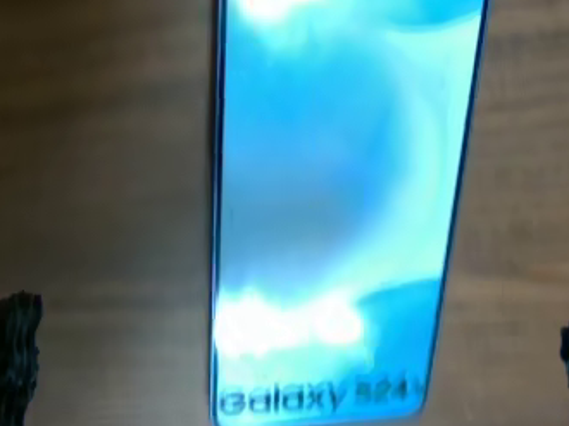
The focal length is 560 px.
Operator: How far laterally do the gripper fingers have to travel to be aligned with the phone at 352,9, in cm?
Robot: Right: 1.2 centimeters.
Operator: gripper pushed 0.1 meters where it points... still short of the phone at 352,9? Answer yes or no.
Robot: No.
